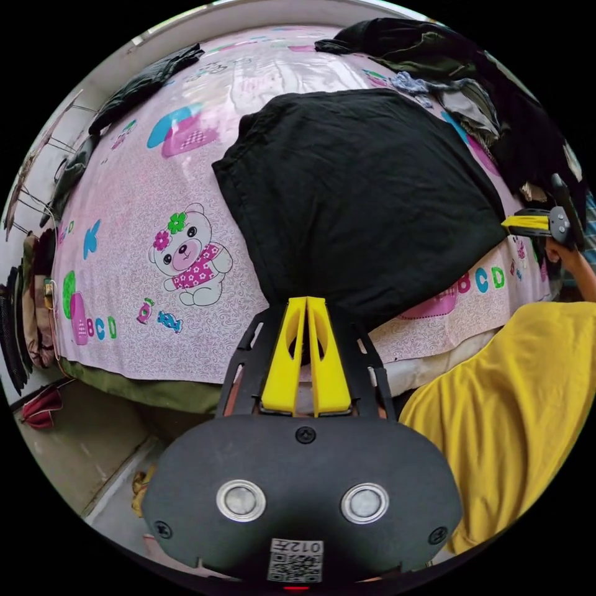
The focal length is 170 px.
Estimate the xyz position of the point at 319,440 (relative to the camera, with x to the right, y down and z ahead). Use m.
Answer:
(0.006, 0.043, 0.045)

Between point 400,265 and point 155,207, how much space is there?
43.6cm

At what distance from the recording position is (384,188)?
0.222 m

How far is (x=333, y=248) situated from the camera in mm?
224

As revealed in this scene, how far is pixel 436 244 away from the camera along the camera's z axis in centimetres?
22.0

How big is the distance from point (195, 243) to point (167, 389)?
0.887 feet

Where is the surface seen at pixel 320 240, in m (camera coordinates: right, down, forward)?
(0.025, -0.082, 0.222)

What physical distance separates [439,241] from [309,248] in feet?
0.705

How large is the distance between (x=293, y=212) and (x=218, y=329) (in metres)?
0.199

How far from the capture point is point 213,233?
238 millimetres

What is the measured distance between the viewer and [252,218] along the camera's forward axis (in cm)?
22.6

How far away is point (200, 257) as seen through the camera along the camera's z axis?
0.783 ft

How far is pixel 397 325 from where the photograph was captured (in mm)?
240

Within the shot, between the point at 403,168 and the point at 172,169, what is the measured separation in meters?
0.435

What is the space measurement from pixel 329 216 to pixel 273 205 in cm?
8.0

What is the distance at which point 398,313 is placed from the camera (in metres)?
0.228

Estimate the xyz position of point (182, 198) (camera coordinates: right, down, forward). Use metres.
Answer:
(-0.207, -0.182, 0.233)

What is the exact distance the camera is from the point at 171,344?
9.62 inches
